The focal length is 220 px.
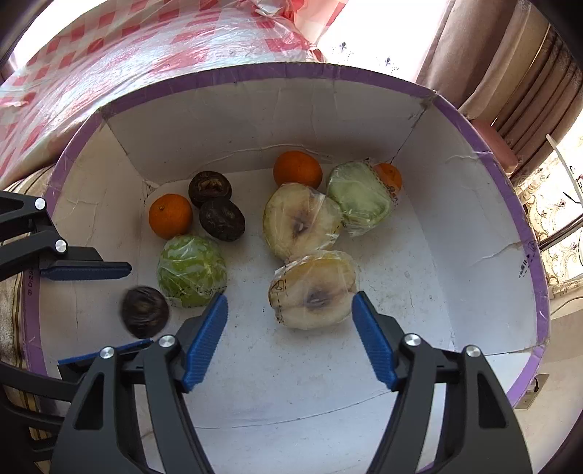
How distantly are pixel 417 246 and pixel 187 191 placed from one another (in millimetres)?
240

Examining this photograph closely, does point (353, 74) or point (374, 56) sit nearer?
point (353, 74)

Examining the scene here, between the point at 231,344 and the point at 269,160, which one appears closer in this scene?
the point at 231,344

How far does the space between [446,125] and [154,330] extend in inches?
11.30

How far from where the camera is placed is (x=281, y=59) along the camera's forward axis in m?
0.134

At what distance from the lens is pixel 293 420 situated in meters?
0.136

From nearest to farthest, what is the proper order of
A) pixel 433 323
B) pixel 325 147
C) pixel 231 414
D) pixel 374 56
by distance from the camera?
1. pixel 231 414
2. pixel 433 323
3. pixel 325 147
4. pixel 374 56

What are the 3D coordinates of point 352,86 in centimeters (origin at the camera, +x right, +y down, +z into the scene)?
(5.2, -12.7, 15.0)

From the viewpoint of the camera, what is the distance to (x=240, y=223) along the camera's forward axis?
17.7cm

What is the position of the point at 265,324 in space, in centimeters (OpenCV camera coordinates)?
(-2.0, 6.6, 16.7)

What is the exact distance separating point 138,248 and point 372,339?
206 millimetres

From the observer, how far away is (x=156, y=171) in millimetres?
189

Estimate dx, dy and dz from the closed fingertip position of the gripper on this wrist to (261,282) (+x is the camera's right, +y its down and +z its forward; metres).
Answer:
(-0.025, -0.002, 0.051)

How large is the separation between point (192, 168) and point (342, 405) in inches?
10.09

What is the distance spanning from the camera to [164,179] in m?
0.203

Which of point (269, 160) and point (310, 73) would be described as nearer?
point (310, 73)

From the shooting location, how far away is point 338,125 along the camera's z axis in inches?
7.45

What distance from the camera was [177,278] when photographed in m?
0.143

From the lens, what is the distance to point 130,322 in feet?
0.370

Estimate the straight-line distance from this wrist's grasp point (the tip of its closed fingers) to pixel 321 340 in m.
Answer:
0.061

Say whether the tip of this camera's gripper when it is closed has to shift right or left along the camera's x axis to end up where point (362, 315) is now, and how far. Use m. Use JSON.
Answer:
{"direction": "right", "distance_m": 0.032}

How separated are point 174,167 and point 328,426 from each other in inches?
10.79

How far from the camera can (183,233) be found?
17.7cm

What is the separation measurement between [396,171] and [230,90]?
0.170 meters

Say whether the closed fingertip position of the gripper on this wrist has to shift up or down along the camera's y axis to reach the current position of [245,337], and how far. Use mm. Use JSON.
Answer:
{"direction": "down", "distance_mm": 39}

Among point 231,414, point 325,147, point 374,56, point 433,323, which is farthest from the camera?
point 374,56

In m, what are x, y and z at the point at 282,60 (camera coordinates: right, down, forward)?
(-0.006, -0.139, 0.134)
